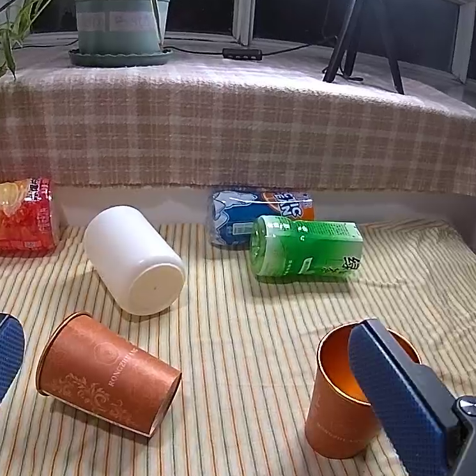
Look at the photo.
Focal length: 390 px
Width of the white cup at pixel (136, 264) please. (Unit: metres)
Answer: About 0.069 metres.
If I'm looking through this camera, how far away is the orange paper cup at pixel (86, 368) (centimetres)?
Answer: The depth is 23.6 centimetres.
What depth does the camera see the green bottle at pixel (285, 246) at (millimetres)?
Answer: 396 millimetres or so.
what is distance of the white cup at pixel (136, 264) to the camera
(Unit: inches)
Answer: Roughly 13.2 inches.
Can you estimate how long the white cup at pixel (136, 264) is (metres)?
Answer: Best guess, 0.114 metres.
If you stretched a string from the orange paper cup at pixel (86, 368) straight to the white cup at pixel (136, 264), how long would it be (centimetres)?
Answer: My estimate is 11.6 centimetres.
